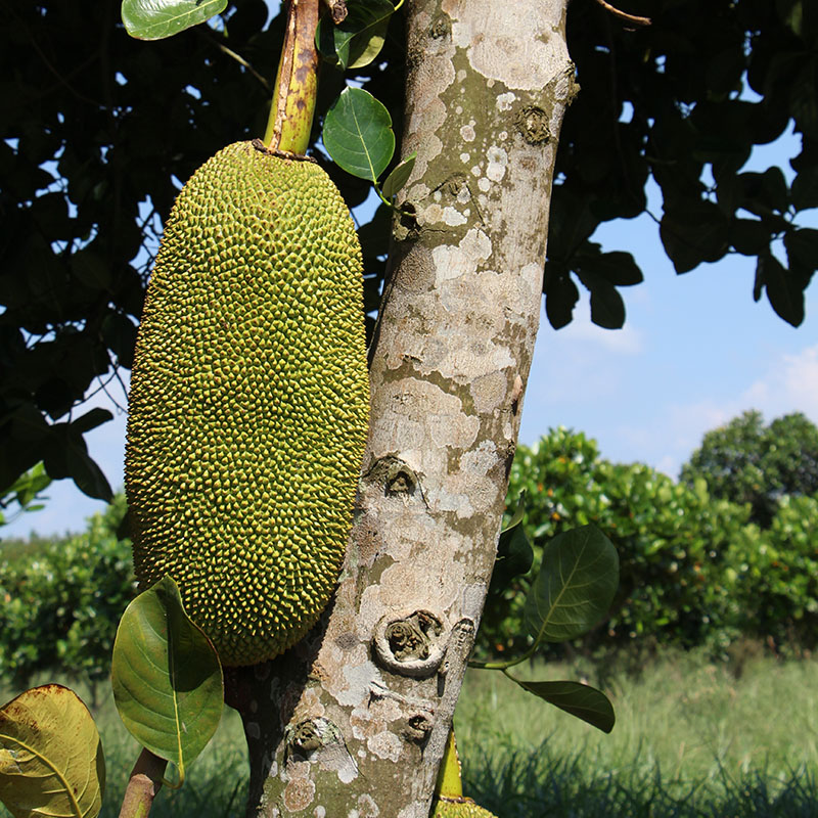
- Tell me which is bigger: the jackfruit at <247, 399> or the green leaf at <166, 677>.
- The jackfruit
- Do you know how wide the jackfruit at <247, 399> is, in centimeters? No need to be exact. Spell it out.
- Nineteen centimetres
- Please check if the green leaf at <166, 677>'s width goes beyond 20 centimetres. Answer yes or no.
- No
